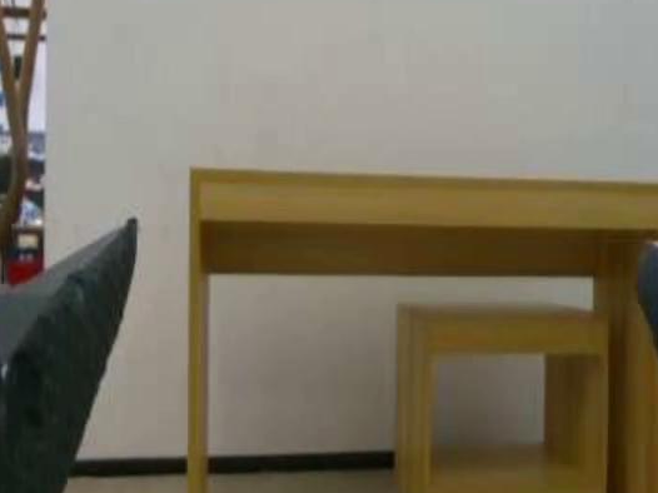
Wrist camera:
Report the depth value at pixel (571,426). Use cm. Around 199 centimetres.
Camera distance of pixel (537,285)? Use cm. Somewhere near 236 centimetres.
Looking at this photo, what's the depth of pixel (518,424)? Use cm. Depth: 230 centimetres.
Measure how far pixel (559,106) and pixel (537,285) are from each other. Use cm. Just about 52 centimetres.
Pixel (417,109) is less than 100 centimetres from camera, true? no
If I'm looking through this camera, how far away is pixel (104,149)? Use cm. 209 centimetres from the camera.
